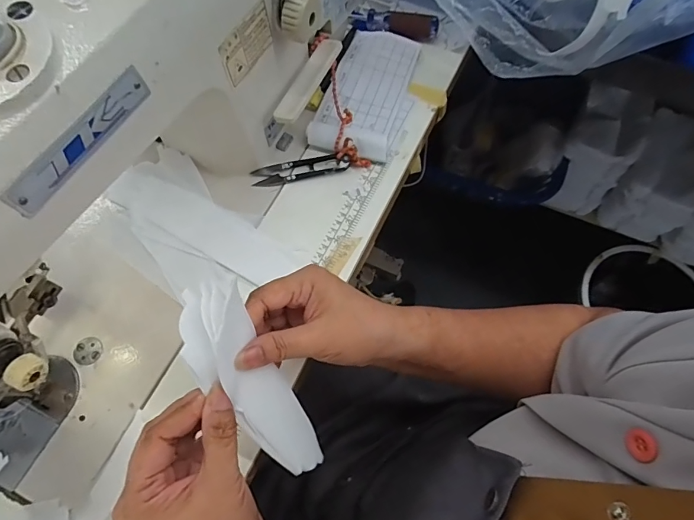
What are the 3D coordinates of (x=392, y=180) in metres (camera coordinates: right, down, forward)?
(0.048, -0.083, 0.452)

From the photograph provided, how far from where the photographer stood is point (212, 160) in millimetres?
443

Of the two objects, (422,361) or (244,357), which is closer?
(244,357)

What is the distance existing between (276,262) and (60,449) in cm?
23.5

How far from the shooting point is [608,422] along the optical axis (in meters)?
0.229

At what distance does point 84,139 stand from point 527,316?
348 mm

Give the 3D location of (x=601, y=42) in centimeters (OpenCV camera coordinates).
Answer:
(23.1, -19.7, 38.6)

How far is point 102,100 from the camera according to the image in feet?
0.831

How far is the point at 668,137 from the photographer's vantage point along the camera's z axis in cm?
78.9

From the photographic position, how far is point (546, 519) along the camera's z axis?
0.224 meters

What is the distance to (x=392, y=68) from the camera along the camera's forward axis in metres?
0.500

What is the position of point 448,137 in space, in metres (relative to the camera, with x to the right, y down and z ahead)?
(0.231, -0.278, 0.978)

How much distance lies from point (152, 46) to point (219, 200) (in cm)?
19.1

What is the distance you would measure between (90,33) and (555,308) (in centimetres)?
39.2

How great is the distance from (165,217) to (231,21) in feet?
0.653

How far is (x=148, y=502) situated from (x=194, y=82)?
269 mm

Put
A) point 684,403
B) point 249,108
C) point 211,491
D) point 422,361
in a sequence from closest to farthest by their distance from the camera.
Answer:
1. point 684,403
2. point 211,491
3. point 422,361
4. point 249,108

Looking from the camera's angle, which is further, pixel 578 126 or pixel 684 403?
pixel 578 126

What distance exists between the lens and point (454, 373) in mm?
348

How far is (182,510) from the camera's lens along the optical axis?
0.246 m

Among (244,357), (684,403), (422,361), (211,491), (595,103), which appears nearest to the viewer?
(684,403)

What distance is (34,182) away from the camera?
0.778 ft
